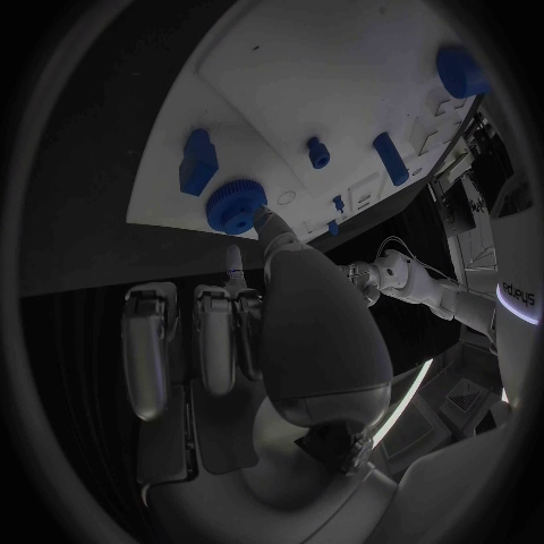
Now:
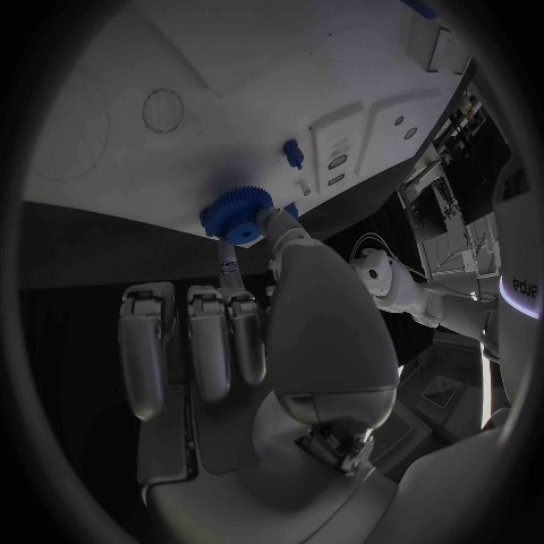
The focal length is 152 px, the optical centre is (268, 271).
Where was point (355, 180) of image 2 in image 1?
[377, 201]
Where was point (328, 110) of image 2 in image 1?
[357, 180]
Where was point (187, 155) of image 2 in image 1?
[287, 210]
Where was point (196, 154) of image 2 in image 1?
[291, 209]
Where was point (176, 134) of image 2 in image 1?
[285, 204]
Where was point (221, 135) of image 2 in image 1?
[304, 201]
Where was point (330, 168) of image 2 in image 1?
[358, 202]
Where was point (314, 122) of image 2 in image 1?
[349, 186]
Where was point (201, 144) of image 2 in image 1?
[294, 206]
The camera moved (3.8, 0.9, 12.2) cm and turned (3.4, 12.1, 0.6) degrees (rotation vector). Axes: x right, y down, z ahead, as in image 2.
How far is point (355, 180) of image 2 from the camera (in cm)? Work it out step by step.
Match in image 1: (377, 201)
Lens distortion: too large to triangulate
Estimated depth ~ 21.7 cm
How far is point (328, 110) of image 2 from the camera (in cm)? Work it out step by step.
Match in image 1: (357, 180)
Lens distortion: too large to triangulate
Estimated depth ~ 9.1 cm
